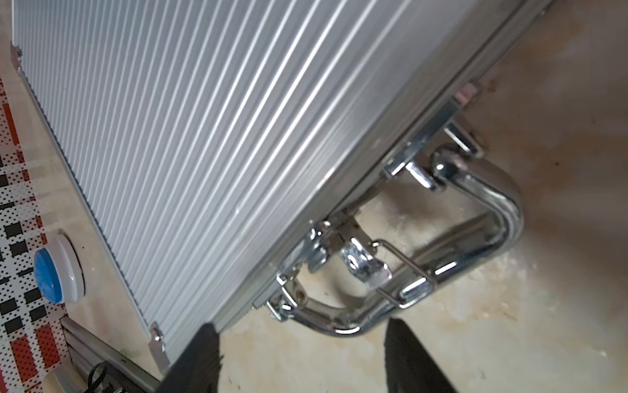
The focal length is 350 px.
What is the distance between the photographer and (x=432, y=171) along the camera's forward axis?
0.097 m

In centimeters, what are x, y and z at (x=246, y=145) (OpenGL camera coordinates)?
(-1.8, 1.3, -9.2)

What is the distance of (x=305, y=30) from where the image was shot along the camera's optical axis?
7.1 centimetres

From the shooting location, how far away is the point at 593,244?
0.343ft

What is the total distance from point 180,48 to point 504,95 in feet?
0.322

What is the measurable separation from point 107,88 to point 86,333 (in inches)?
21.27

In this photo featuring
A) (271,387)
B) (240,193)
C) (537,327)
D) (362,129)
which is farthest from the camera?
(271,387)

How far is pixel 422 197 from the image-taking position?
131 mm

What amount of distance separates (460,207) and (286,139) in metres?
0.071

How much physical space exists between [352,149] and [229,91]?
0.128 feet

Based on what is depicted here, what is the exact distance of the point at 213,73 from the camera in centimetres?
9.2

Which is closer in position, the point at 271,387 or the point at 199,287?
the point at 199,287

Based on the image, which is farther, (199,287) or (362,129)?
(199,287)

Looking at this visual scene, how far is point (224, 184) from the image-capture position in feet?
0.333

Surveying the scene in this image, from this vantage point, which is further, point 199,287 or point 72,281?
point 72,281

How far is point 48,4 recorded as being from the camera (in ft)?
0.480

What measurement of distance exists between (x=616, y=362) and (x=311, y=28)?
12.2 centimetres

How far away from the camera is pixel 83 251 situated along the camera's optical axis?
428 millimetres

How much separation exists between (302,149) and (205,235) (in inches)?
2.05

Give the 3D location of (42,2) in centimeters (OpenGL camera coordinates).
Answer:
(-13.1, 8.7, -14.9)

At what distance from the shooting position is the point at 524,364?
0.127 m

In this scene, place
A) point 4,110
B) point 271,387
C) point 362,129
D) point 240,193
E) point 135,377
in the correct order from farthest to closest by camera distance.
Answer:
point 4,110, point 135,377, point 271,387, point 240,193, point 362,129

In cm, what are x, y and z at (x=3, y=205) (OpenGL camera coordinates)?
(-52.4, -1.3, -55.6)
